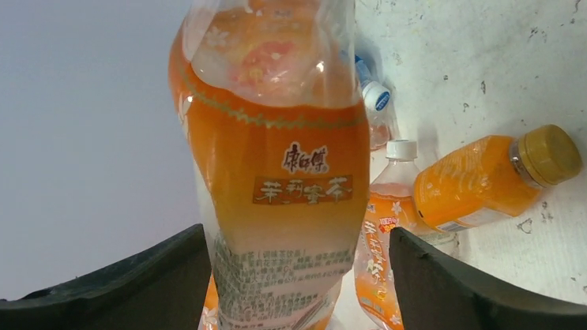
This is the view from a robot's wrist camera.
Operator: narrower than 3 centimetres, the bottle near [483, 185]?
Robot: no
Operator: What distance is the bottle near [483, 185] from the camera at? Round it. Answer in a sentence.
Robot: The distance between the camera and the bottle near [483, 185] comes out to 25 centimetres.
